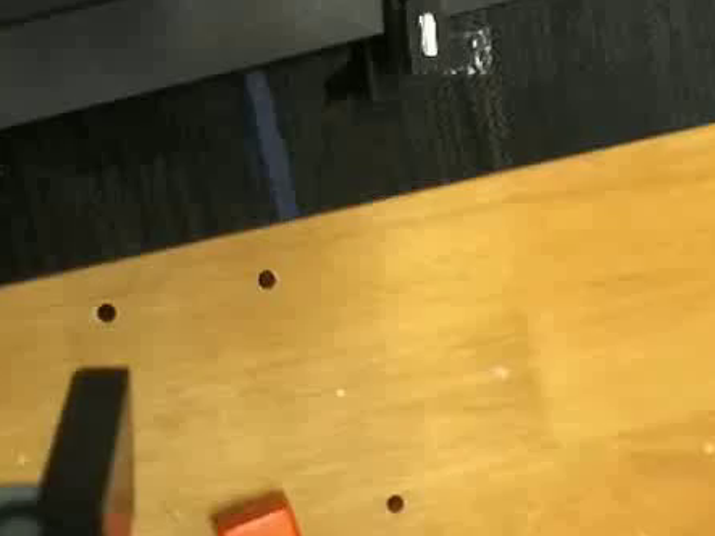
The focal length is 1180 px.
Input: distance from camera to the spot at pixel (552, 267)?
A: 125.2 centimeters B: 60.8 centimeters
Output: B
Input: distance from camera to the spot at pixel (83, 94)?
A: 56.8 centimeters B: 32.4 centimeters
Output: A
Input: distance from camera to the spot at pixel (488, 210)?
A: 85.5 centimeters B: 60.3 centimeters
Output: B
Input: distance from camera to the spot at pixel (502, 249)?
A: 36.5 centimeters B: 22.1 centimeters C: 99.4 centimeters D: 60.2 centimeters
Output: D
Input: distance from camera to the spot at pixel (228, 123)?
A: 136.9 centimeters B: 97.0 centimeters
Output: A
